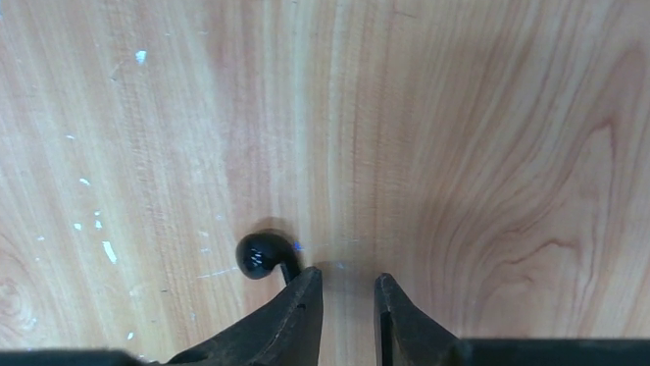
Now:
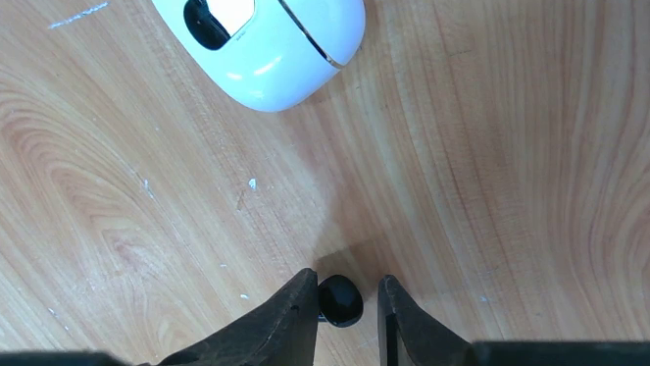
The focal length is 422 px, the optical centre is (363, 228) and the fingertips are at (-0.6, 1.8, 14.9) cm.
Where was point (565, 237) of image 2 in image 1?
[432, 230]
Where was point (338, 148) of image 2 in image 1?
[252, 58]
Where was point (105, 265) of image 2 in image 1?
out of view
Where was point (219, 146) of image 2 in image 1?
out of view
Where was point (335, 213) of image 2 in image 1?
[224, 124]
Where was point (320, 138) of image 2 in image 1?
[235, 39]
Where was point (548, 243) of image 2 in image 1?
[416, 230]
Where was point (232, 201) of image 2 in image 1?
[109, 67]
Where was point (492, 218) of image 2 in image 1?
[376, 188]
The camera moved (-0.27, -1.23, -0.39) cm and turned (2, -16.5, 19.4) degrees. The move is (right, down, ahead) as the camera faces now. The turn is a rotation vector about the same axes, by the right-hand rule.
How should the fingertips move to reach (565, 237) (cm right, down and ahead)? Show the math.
In image 1: (432, 230)
Lens distortion: small
Without the rotation = (432, 230) rotated by (-2, 16.5, -19.4) degrees = (563, 198)
Disparity in y = 198 - 237 = -39 px
Pixels from centre = 198 - 228 = -30 px
Depth = (focal length × move down - pixels from centre × move ahead) / disparity = (422 × (-1.23) - (-30) × (-0.39)) / (-39) = (-519.06 - 11.7) / (-39) = -530.76 / (-39) = 13.6 cm
Right of the camera = (x - centre x) × depth / focal length = (565 - 363) × 13.6 / 422 = 6.5 cm
Down from the camera = (y - centre y) × depth / focal length = (237 - 228) × 13.6 / 422 = 0.3 cm
Offset = (right, down, depth) - fingertips = (6.5, 0.3, 13.6) - (-0.6, 1.8, 14.9) = (7.1, -1.5, -1.3) cm
Between the fingers? no
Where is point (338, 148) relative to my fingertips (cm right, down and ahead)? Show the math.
In image 1: (252, 58)
Lens distortion: small
Without the rotation = (252, 58) rotated by (-2, 16.5, -19.4) degrees = (330, 106)
Disparity in y = 106 - 148 = -42 px
Pixels from centre = 106 - 228 = -122 px
Depth = (focal length × move down - pixels from centre × move ahead) / disparity = (422 × (-1.23) - (-122) × (-0.39)) / (-42) = (-519.06 - 47.58) / (-42) = -566.64 / (-42) = 13.5 cm
Right of the camera = (x - centre x) × depth / focal length = (338 - 363) × 13.5 / 422 = -0.8 cm
Down from the camera = (y - centre y) × depth / focal length = (148 - 228) × 13.5 / 422 = -2.6 cm
Offset = (right, down, depth) - fingertips = (-0.8, -2.6, 13.5) - (-0.6, 1.8, 14.9) = (-0.2, -4.4, -1.4) cm
Between the fingers? no
